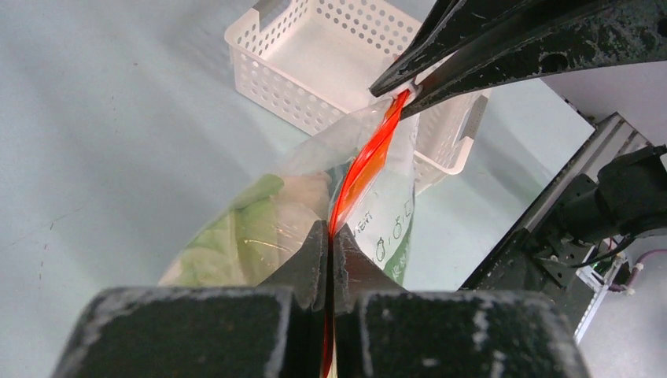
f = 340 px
How far does the camera sit from the point at 403,243? Give it in centimeters. Use a full sentence. The z-distance from the camera to the point at 403,243 is 19.0 cm.
How far does the camera sit from the point at 602,294? Give it in centimeters. Use a full sentence. The z-distance from the camera to the point at 602,294 is 44.0 cm.
How far does the camera sit from the point at 208,183? Give it in centimeters. Use a full sentence. The z-distance from the camera to the point at 208,183 is 36.9 cm.
How far does the camera sit from the point at 575,309? Give it in centimeters. Use a full sentence. The z-distance from the camera to the point at 575,309 is 41.7 cm.
How far does the camera sit from the point at 565,218? Give it in centimeters. Use a full sentence. The z-distance from the camera to the point at 565,218 is 45.0 cm.
How far does the camera sit from the point at 577,116? Give it in centimeters. Use a full sentence. The z-distance from the camera to the point at 577,116 is 60.6 cm.
How far into the scene is the point at 232,89, counting from the camera? Give it in centimeters. Use a full sentence. From where the picture was taken, the point at 232,89 is about 43.4 cm away.
How much distance lies between the point at 232,89 and the point at 602,294, point to point? Give it in centimeters. Use a full sentence. The point at 232,89 and the point at 602,294 are 55.2 cm apart.
